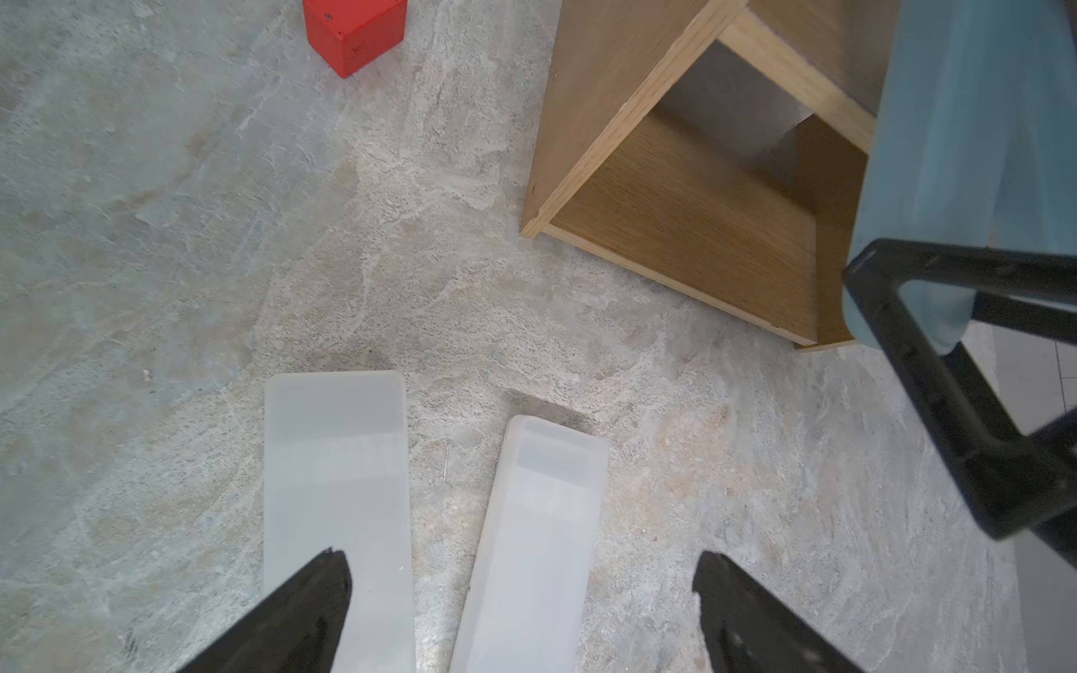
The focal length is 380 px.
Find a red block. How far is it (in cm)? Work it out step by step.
Position in the image: (353, 29)
Opposite edges: (308, 38), (402, 38)
Apparent span = 402 − 308 = 94 px
Real span ≈ 5.7 cm
Distance from the camera = focal length × real span / apparent span = 380 × 5.7 / 94 = 23.0 cm
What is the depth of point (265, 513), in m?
0.174
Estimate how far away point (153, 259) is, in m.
0.191
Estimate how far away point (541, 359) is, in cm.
26.8
